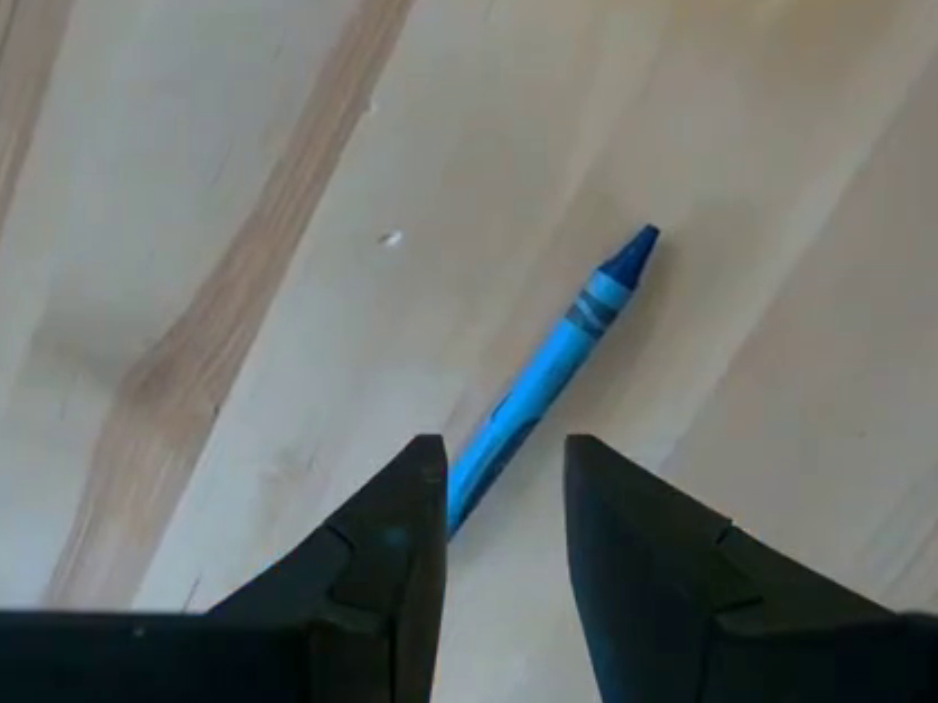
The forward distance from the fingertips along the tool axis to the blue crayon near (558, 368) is four centimetres.
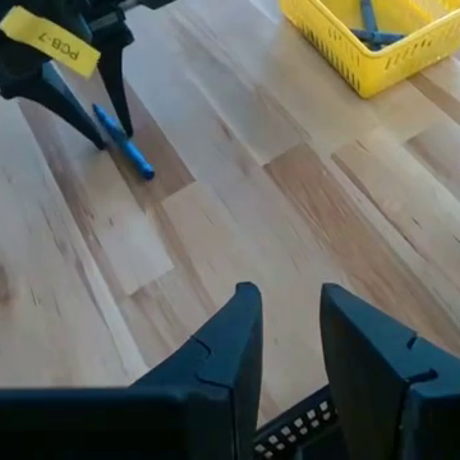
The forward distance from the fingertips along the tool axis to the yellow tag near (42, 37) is fourteen centimetres.
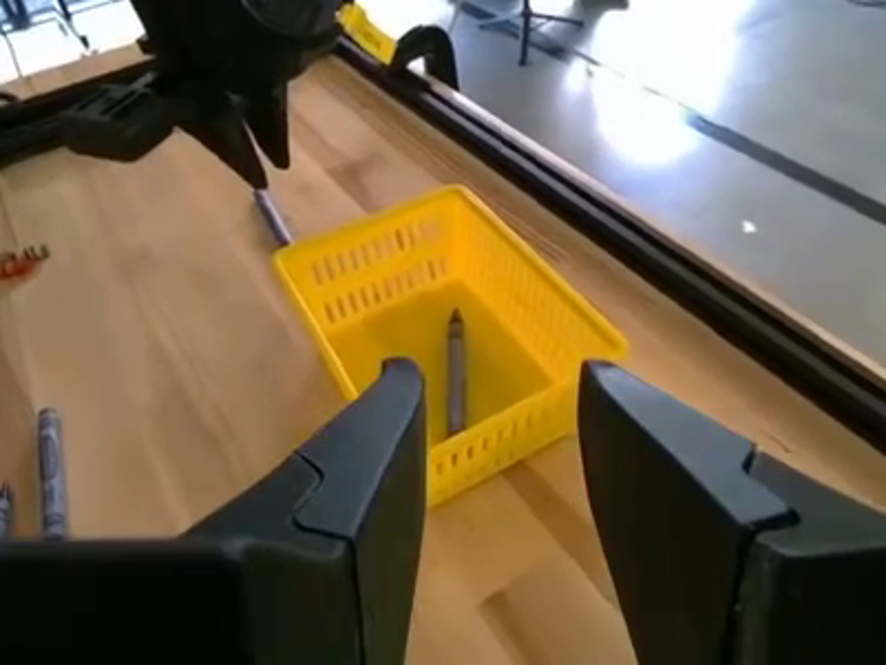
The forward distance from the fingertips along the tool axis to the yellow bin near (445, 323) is twenty-six centimetres.
